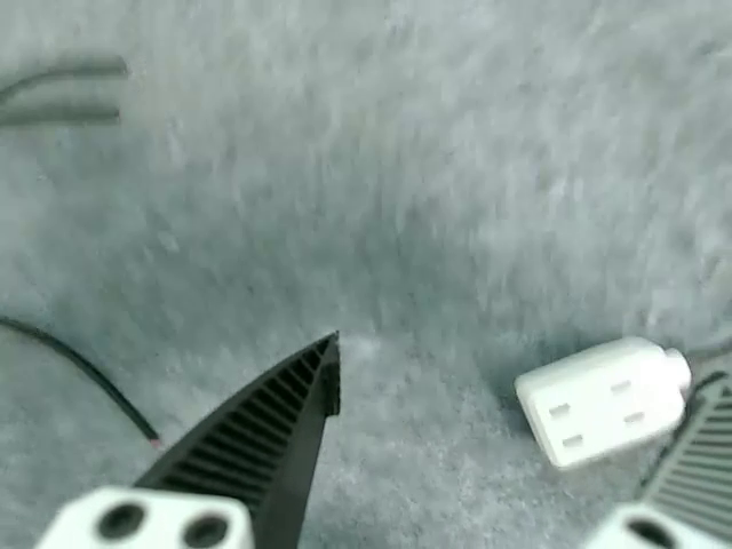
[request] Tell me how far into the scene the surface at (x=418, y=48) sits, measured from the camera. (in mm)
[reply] ~201 millimeters
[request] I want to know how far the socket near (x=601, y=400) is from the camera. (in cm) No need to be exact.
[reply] ~17 centimeters
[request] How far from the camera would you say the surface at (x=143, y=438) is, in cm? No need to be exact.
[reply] ~21 centimeters
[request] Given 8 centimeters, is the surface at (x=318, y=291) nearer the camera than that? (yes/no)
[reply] No
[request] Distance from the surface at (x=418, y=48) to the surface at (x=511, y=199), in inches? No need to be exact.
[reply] ~3 inches
